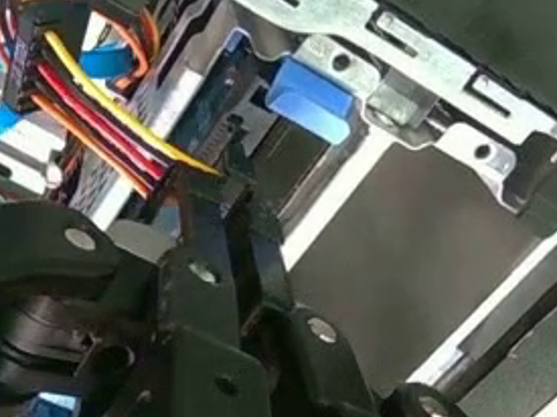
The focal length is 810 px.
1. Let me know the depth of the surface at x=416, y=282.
0.229 m
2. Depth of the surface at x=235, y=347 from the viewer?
0.107 m
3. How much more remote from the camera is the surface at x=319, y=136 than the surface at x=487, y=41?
0.027 m
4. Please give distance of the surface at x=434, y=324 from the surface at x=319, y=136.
0.058 m
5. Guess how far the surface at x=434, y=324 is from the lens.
0.198 m
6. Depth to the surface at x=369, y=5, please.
0.143 m
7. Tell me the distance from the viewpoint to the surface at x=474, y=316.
0.182 m
